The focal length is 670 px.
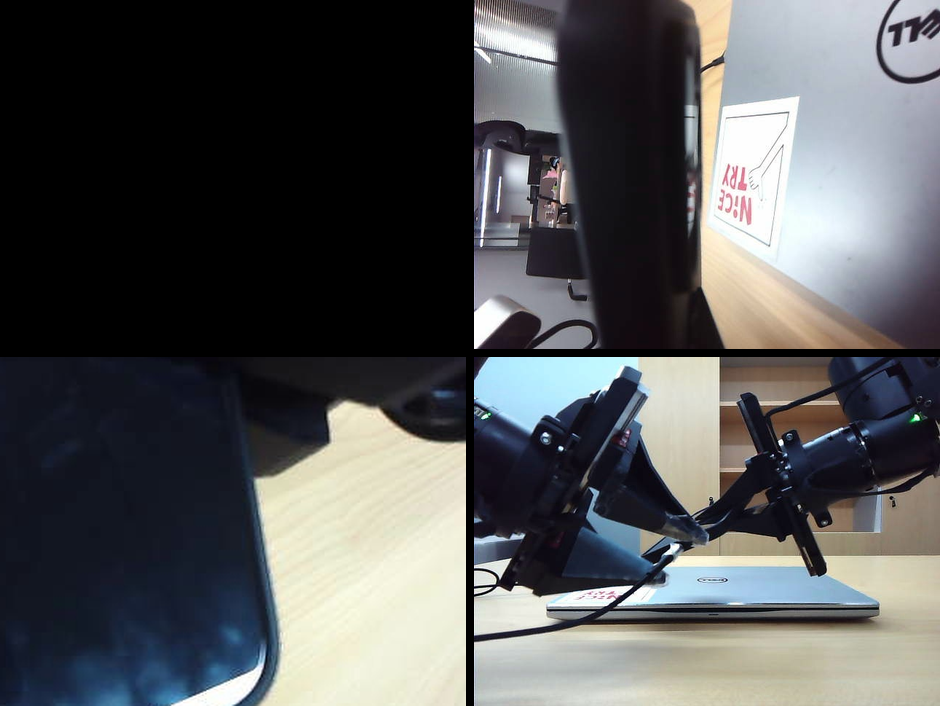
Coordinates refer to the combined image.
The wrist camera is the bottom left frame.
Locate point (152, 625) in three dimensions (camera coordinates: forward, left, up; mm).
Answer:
(99, 12, -14)

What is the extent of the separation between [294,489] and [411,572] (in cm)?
9.1

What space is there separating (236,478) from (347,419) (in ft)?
1.023

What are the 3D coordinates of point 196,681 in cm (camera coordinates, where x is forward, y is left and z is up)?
(10.1, 0.5, -2.3)

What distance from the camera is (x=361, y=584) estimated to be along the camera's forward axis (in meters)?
0.335

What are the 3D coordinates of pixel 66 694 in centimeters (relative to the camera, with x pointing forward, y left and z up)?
(9.2, 2.3, -2.3)

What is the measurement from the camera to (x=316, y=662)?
0.923 ft

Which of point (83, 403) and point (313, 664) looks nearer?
point (83, 403)

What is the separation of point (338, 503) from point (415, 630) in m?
0.075

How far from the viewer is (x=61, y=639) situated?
0.093 m

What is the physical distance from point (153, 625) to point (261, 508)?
0.692 feet

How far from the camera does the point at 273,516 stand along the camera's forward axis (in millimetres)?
311

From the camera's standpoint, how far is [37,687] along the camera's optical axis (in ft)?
0.295

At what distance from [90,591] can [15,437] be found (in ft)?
0.082

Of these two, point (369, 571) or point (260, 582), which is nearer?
point (260, 582)

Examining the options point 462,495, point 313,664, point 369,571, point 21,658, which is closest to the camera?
point 21,658

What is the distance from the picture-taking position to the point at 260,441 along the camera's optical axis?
137 mm

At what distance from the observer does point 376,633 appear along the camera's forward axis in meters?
0.324

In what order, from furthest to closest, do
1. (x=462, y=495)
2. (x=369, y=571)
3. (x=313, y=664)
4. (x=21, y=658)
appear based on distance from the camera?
(x=462, y=495) > (x=369, y=571) > (x=313, y=664) > (x=21, y=658)

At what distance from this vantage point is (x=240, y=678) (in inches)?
4.07

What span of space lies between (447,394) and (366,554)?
0.717 feet

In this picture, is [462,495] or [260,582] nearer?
[260,582]

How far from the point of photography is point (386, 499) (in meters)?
0.397
